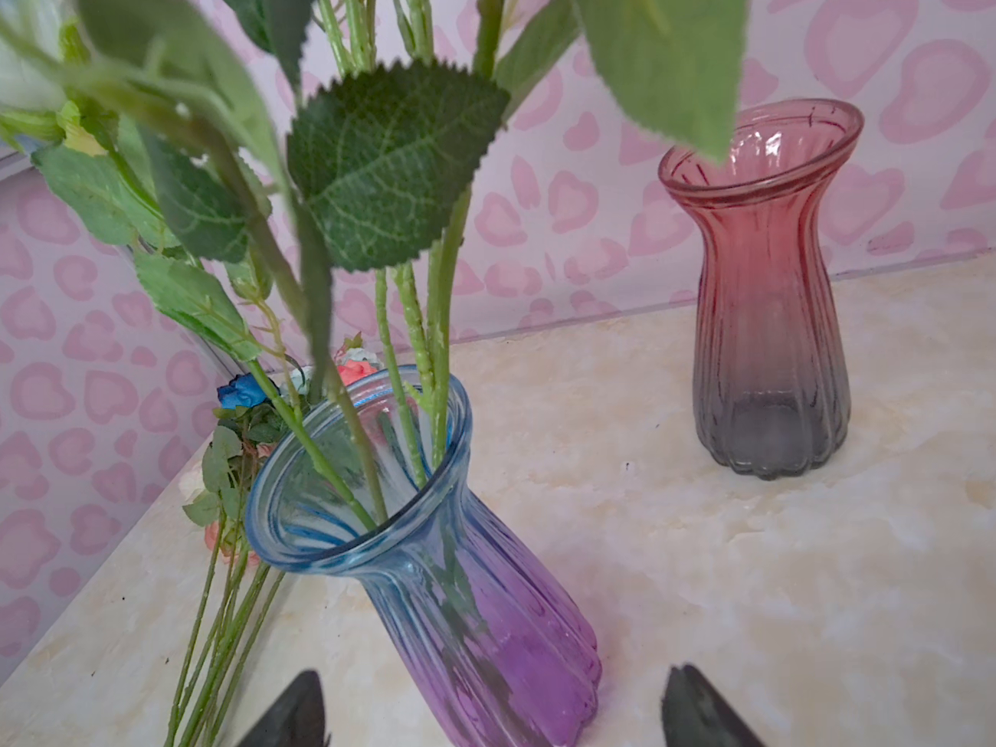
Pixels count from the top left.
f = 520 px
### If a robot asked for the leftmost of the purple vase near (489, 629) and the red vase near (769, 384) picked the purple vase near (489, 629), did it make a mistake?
no

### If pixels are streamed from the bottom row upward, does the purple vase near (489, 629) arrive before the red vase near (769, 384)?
yes

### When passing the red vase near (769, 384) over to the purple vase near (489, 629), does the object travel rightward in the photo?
no

